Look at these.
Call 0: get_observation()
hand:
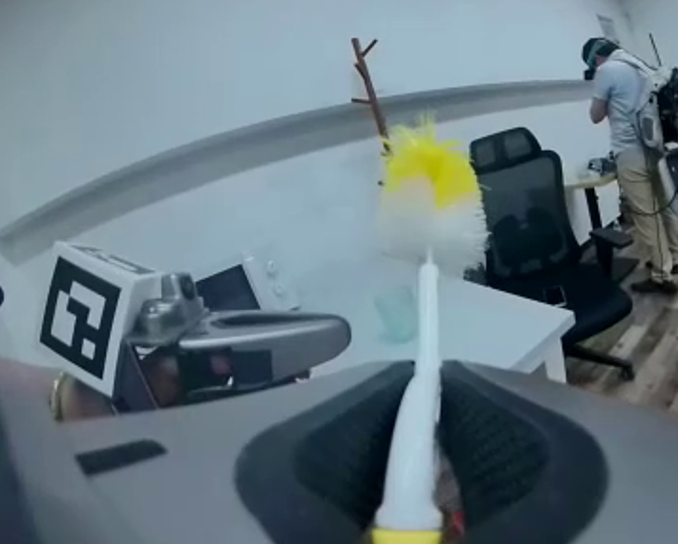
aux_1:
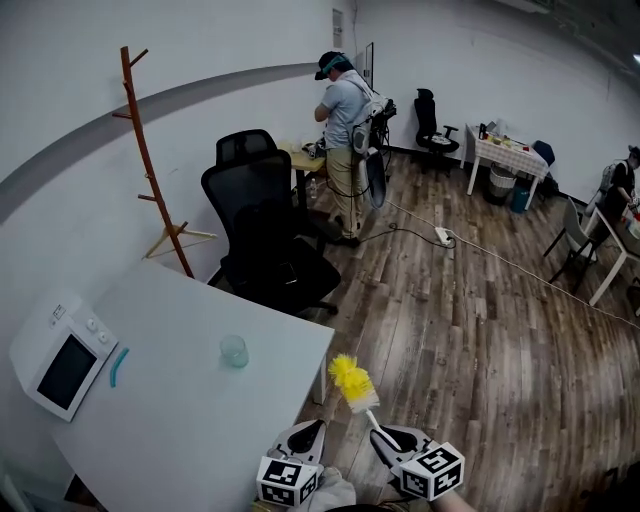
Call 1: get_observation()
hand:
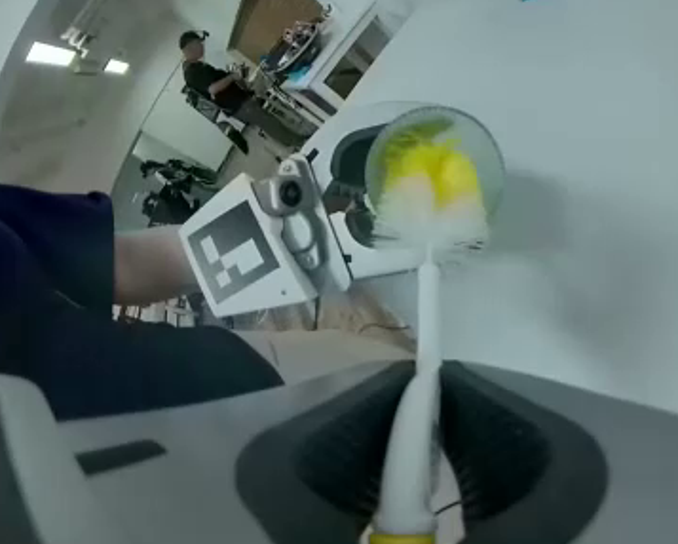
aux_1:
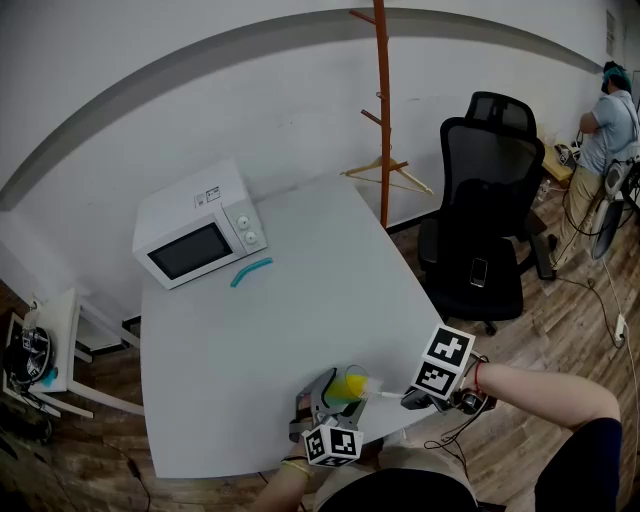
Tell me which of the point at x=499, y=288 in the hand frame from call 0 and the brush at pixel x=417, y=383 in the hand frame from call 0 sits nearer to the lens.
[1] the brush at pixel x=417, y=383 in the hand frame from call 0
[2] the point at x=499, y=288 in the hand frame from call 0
1

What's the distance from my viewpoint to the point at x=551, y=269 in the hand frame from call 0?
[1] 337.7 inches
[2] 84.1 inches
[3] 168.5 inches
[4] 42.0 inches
4

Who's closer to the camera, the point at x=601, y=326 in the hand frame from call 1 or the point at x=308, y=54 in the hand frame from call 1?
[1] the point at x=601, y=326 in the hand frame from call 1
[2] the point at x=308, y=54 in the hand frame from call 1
1

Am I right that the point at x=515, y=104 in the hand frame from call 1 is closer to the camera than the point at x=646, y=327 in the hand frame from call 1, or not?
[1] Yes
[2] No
2

